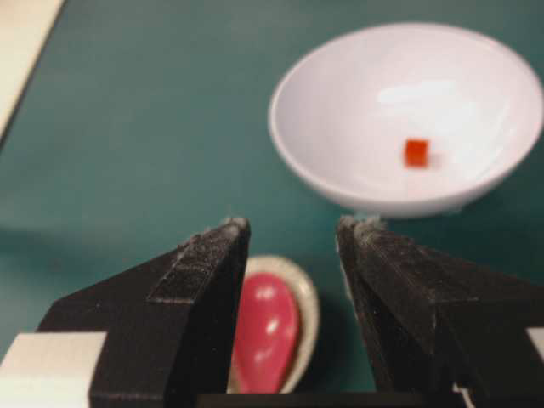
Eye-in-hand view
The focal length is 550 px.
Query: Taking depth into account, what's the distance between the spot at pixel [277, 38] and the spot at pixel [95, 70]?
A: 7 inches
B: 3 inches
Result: A
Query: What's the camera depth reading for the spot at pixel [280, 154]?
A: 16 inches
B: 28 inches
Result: A
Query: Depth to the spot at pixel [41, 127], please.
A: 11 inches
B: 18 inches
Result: B
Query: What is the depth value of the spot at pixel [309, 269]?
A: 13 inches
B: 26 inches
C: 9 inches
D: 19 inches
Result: A
